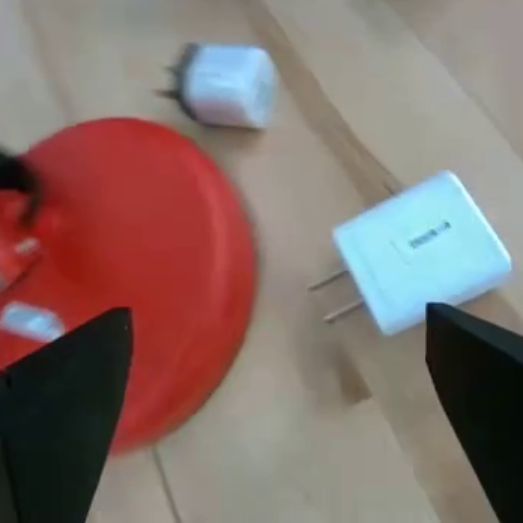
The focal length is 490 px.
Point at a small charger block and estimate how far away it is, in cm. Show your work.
Location: (423, 253)
Opposite edges: (357, 286), (485, 220)
Size in the image = √((485 - 357)² + (286 - 220)²) = 144 px
True size ≈ 4.4 cm
Distance from the camera = focal length · true size / size in the image = 490 · 4.4 / 144 = 15.0 cm
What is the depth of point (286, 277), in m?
0.198
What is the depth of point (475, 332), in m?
0.088
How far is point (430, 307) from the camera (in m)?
0.106
